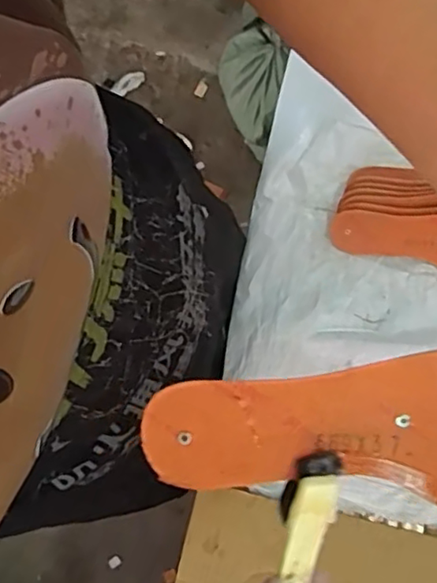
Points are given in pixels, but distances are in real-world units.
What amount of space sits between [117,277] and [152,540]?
3.874 ft

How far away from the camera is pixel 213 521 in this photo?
631mm

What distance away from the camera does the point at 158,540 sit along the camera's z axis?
137.0 cm

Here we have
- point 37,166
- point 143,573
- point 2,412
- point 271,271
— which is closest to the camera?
point 37,166

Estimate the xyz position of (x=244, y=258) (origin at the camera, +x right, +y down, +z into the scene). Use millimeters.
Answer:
(33, -38, 717)

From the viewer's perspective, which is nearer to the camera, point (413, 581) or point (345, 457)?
point (345, 457)

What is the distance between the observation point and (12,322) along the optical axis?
24.5 cm

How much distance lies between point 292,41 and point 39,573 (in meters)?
1.364

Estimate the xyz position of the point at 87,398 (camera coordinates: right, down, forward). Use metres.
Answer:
(-0.073, 0.061, 0.348)

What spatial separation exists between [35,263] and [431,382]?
0.182 metres

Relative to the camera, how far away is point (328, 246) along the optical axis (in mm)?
723

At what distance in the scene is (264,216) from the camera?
728mm

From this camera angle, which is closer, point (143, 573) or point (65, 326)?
point (65, 326)

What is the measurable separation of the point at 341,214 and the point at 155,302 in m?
0.374

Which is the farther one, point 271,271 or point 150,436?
point 271,271

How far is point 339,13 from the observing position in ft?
0.957

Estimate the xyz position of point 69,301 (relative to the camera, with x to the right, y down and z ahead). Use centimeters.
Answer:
(-6.5, 0.5, 27.5)

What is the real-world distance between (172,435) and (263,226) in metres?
0.459

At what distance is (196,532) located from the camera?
2.065 feet

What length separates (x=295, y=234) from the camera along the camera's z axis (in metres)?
0.725

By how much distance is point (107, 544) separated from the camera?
1.375 m

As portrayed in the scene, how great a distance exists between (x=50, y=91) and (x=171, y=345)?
22.7 centimetres

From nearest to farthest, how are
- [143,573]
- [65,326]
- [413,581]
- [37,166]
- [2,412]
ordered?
[37,166] → [2,412] → [65,326] → [413,581] → [143,573]
